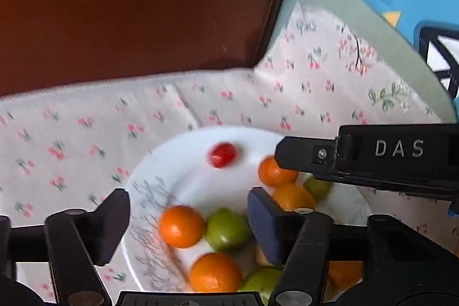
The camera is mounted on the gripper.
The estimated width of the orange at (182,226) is 3.1 cm.
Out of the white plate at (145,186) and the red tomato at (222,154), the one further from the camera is the red tomato.
